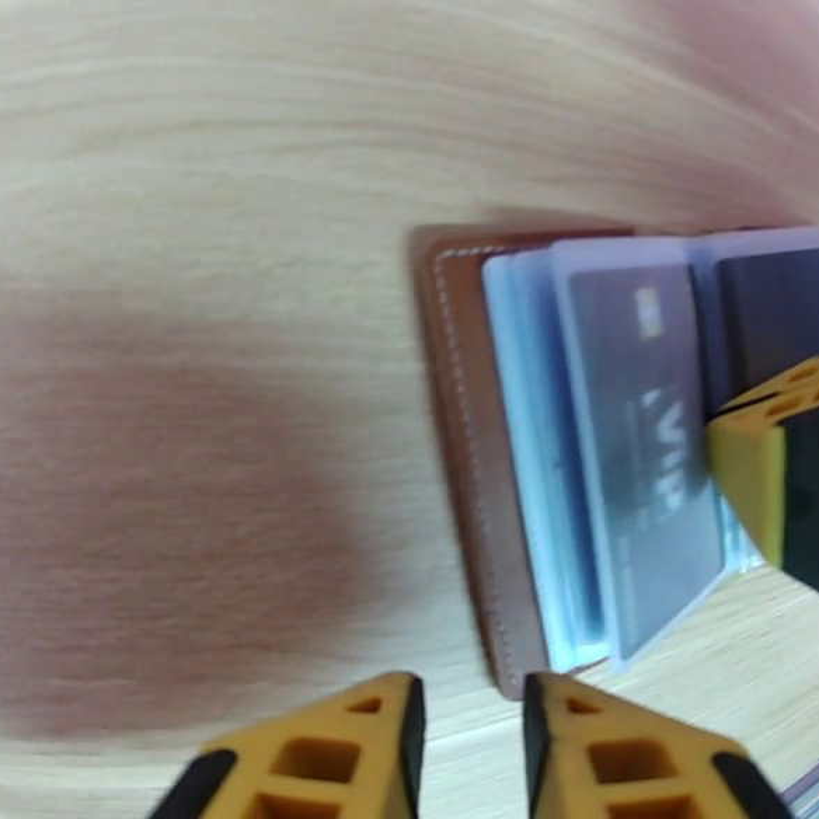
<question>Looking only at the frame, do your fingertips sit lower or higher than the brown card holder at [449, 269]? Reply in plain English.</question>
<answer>The fingertips are lower in the frame.</answer>
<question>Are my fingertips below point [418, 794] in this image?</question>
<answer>No.</answer>
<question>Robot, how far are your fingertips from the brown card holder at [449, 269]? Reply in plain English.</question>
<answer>Straight-line range from the fingertips to the brown card holder at [449, 269]: 83 millimeters.</answer>
